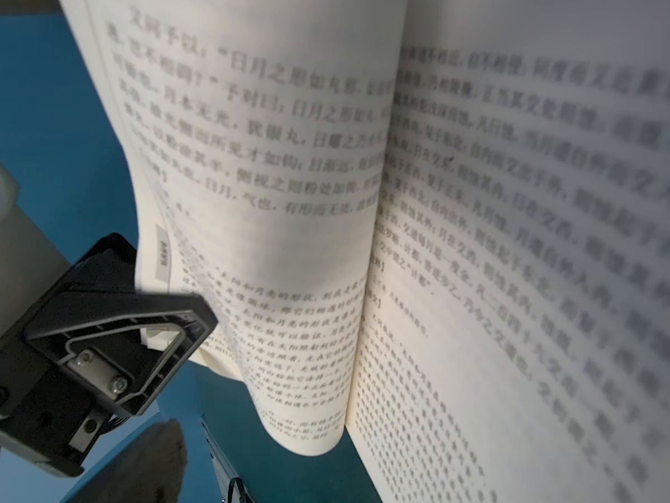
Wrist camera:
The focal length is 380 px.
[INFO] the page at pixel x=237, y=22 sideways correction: 2.5 centimetres left
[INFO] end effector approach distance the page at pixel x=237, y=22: 2.0 centimetres
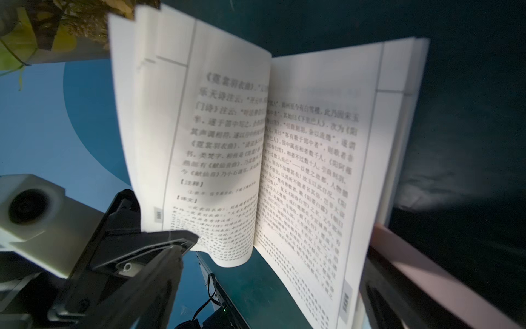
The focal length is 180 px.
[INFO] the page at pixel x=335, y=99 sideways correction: 3.1 centimetres right
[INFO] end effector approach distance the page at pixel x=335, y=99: 3.2 centimetres
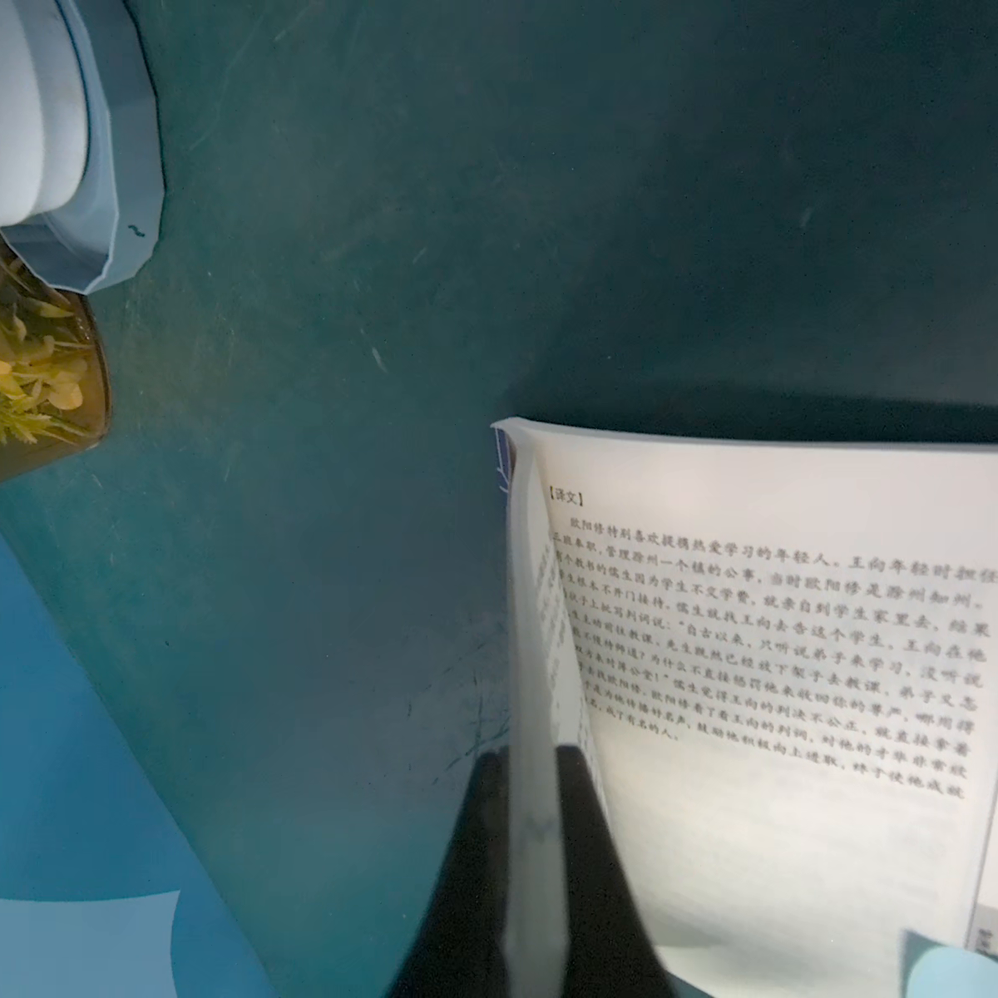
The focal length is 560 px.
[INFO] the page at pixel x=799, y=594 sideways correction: 6.5 centimetres right
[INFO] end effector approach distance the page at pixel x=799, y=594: 4.8 centimetres
